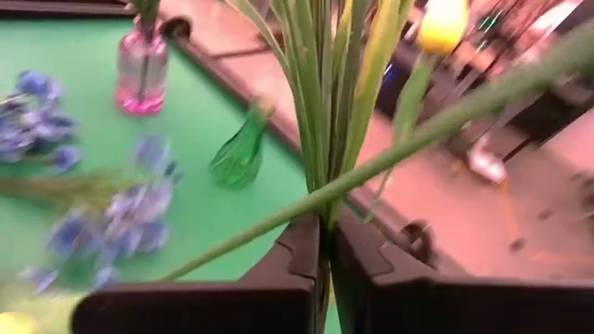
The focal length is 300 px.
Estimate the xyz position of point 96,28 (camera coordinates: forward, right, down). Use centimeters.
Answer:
(51.8, -34.9, -23.7)

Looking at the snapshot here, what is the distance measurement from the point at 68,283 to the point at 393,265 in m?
0.31

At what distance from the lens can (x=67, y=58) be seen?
444mm

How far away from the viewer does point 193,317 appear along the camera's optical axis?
0.04 meters

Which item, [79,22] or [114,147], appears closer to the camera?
[114,147]

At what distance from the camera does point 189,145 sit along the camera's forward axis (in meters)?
0.44

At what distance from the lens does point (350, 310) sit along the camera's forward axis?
0.08 metres

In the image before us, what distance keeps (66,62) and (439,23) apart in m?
0.50

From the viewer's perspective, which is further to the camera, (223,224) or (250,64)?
(250,64)

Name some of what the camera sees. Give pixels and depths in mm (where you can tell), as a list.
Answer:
- pink vase [142, 69]: 387 mm
- thicker green stem [279, 223]

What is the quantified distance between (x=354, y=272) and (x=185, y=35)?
2.138 feet

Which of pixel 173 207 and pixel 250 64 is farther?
pixel 250 64

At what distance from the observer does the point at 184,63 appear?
56.1cm

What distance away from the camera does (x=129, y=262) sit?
301mm

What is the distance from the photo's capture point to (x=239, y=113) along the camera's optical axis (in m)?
0.53

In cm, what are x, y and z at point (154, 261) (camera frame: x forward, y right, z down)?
(31.2, -14.8, 10.1)

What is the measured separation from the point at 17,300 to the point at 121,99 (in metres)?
0.26

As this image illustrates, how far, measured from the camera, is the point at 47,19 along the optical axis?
18.99 inches
